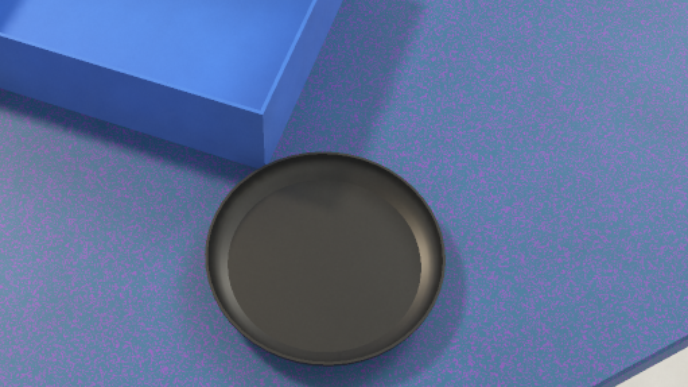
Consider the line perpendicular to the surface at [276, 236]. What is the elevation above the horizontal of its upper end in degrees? 90°.
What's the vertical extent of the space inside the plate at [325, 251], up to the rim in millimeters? 13mm.
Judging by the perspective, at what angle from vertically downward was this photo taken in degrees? 32°.
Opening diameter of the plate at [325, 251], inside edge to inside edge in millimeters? 136mm.
